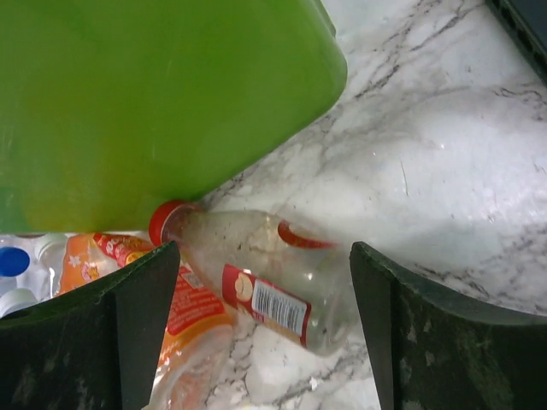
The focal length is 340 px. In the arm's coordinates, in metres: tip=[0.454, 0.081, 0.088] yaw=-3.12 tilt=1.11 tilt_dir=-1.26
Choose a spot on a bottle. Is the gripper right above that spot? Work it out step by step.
Bottle: pixel (285, 277)
Where the gripper would land: (289, 252)
Offset right in the image ~ 0.000 m
Offset up in the image ~ -0.012 m
Image right, in the arm's axes = (cos(yaw), sin(yaw)) = (cos(-3.12), sin(-3.12)) = (-1.000, -0.022)
Image up, in the arm's axes = (-sin(yaw), cos(yaw)) = (0.022, -1.000)
Move = offset right * image right + offset up * image up = 0.000 * (-1.000, -0.022) + (-0.012) * (0.022, -1.000) = (0.000, 0.012) m
Goal = tip + move = (0.454, 0.081) + (0.000, 0.012) = (0.454, 0.093) m
Distance to move = sqrt(0.000**2 + 0.012**2) = 0.012 m
Lined up (within 0.02 m)? 0.012 < 0.02, so yes
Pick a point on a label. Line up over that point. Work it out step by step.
Label: pixel (257, 298)
Where the gripper would land: (289, 252)
Offset right in the image ~ -0.016 m
Offset up in the image ~ -0.023 m
Image right, in the arm's axes = (cos(yaw), sin(yaw)) = (cos(-3.12), sin(-3.12)) = (-1.000, -0.022)
Image up, in the arm's axes = (-sin(yaw), cos(yaw)) = (0.022, -1.000)
Move = offset right * image right + offset up * image up = -0.016 * (-1.000, -0.022) + (-0.023) * (0.022, -1.000) = (0.015, 0.023) m
Goal = tip + move = (0.454, 0.081) + (0.015, 0.023) = (0.469, 0.104) m
Distance to move = sqrt(0.015**2 + 0.023**2) = 0.027 m
Lined up before moving (within 0.02 m)? 0.027 >= 0.02, so no
